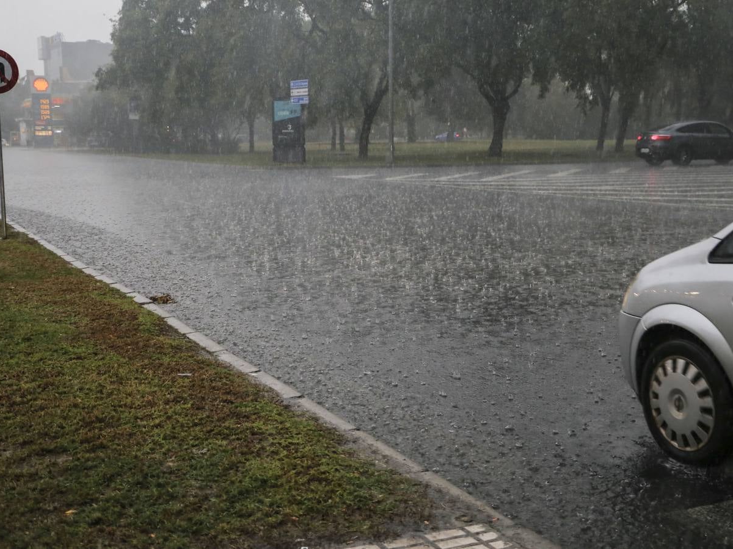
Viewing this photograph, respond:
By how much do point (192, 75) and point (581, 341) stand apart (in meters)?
50.3

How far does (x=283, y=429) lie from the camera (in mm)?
4559

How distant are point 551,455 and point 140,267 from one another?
6825 mm

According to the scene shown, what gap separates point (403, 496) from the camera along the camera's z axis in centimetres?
376

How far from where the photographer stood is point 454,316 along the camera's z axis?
742 cm

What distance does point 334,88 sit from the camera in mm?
37752

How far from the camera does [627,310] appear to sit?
4.51 metres

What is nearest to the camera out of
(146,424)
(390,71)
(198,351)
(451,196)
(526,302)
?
(146,424)

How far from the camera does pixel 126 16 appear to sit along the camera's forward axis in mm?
60773

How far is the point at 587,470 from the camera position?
13.6 ft

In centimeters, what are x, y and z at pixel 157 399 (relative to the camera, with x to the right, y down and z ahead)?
(-119, 71, 503)

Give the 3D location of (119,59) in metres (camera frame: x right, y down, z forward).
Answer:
(-17.26, -15.04, 61.99)

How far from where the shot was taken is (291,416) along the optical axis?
4801 millimetres

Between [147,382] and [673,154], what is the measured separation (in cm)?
2917

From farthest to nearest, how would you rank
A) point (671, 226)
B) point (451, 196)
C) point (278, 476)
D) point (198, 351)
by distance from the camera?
point (451, 196) > point (671, 226) > point (198, 351) > point (278, 476)

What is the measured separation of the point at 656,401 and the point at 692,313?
0.50 meters

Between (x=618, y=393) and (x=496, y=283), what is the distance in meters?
3.68

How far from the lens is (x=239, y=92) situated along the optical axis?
1683 inches

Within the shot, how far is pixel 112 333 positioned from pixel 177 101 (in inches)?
2061

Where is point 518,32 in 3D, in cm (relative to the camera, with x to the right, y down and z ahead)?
(661, -1053, 3846)

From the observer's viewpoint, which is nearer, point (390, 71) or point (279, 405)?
point (279, 405)

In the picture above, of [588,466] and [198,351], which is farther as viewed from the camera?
[198,351]

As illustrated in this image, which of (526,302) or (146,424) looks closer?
(146,424)
